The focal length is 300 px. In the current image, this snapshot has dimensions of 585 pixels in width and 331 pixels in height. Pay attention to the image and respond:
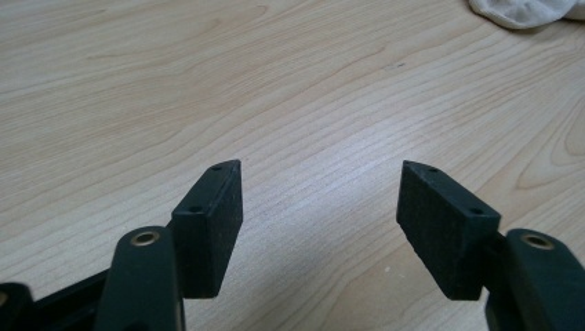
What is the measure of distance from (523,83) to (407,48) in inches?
3.19

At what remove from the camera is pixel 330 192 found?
0.15 meters

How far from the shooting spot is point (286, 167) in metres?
0.16

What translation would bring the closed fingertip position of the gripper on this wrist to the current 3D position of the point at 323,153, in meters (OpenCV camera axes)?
(0.007, -0.013, 0.055)

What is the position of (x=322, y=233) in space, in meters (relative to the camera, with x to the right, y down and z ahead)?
(0.015, 0.033, 0.142)

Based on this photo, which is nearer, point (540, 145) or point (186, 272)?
point (186, 272)

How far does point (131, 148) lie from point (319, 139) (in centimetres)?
10.6

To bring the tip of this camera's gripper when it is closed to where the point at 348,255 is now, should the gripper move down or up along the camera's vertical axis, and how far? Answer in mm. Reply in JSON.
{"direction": "down", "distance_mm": 35}

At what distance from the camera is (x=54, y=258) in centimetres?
13.3

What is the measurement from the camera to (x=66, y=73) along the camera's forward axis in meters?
0.20

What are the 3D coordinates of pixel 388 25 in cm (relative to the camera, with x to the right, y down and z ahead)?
(7.8, -11.2, 23.8)

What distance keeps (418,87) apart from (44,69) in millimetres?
252

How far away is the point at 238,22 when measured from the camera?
23.5cm

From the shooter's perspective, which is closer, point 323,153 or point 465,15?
point 323,153

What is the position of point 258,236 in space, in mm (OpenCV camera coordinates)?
(-15, 34, 141)

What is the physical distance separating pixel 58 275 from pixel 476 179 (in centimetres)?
20.7

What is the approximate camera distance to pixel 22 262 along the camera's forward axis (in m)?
0.13

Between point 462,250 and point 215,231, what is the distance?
6.0 centimetres

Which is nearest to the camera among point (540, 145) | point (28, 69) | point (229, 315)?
point (229, 315)

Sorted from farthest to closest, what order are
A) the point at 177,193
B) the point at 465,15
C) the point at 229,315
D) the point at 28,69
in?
the point at 465,15 > the point at 28,69 > the point at 177,193 > the point at 229,315

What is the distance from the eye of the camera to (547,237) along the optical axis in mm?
66

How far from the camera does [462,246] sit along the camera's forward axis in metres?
0.07

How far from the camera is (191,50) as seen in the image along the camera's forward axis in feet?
0.70

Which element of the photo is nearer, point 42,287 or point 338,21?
point 42,287

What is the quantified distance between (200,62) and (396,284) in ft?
0.60

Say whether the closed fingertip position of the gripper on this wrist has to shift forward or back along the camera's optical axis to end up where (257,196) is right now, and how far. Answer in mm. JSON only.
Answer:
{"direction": "forward", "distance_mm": 40}

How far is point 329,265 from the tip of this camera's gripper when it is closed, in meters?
0.04
